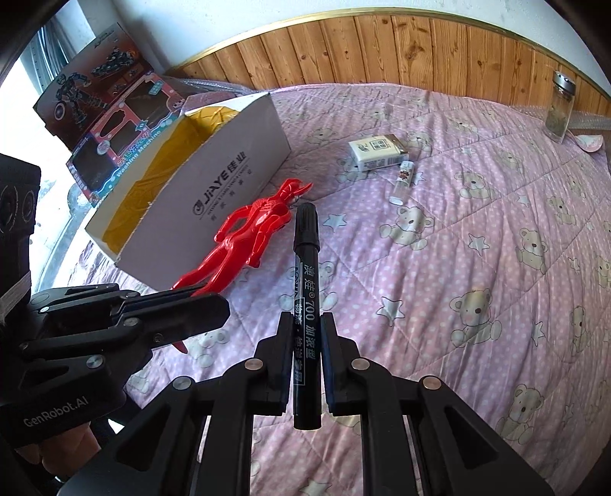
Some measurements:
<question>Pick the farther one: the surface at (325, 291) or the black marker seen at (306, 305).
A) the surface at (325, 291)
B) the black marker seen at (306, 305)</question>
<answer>A)</answer>
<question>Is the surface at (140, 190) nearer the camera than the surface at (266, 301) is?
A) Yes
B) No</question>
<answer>B)</answer>
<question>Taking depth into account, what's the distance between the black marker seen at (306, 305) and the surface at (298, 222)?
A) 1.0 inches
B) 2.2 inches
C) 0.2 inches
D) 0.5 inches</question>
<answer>B)</answer>
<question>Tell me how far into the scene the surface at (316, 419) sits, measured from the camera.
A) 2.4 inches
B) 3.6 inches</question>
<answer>B)</answer>
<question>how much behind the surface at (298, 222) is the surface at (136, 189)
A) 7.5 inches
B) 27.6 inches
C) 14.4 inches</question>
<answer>A)</answer>
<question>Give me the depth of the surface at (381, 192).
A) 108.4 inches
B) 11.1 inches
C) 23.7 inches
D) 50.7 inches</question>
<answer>B)</answer>
